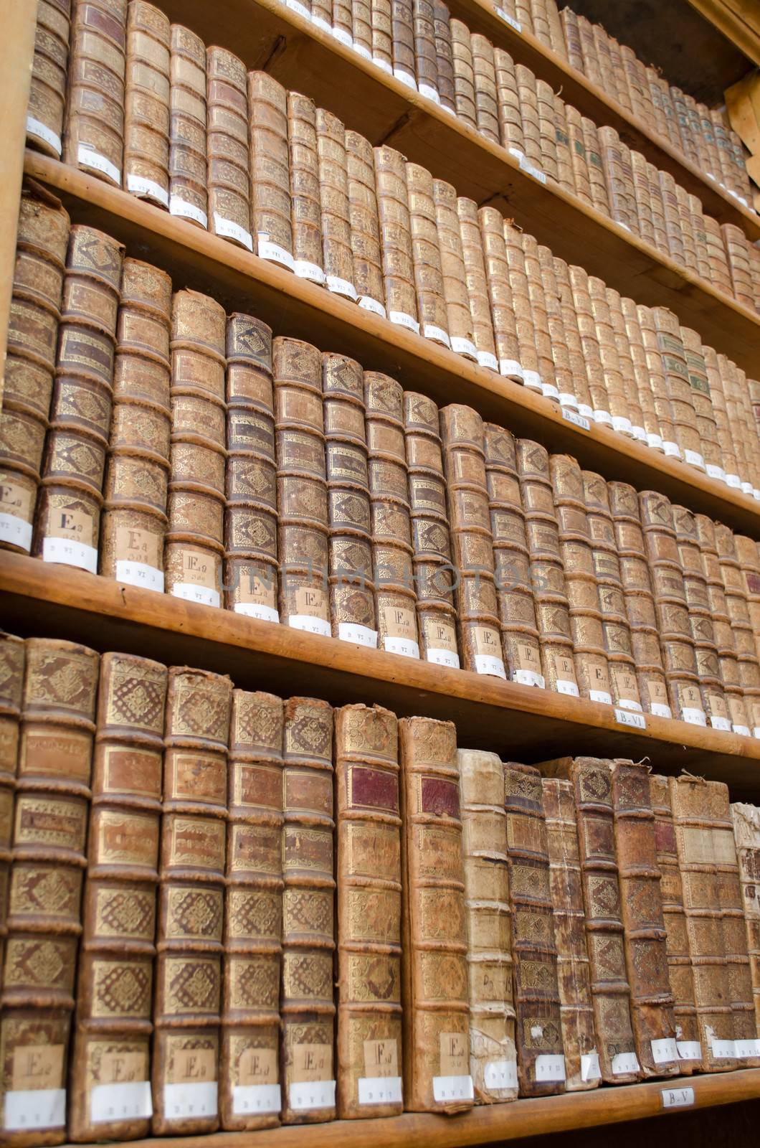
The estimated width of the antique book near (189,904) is 0.05 m.
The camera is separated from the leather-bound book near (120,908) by 1.23 m.
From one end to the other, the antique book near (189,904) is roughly 0.36 m.
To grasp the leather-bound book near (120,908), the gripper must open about 0.05 m.
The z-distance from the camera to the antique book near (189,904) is 1.27 m.
